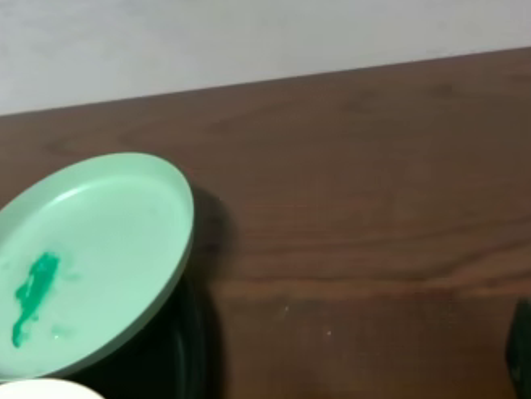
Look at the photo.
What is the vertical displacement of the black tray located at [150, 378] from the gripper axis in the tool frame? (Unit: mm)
158 mm down

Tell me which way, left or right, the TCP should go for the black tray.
left

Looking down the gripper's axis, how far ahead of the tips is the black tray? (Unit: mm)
~135 mm

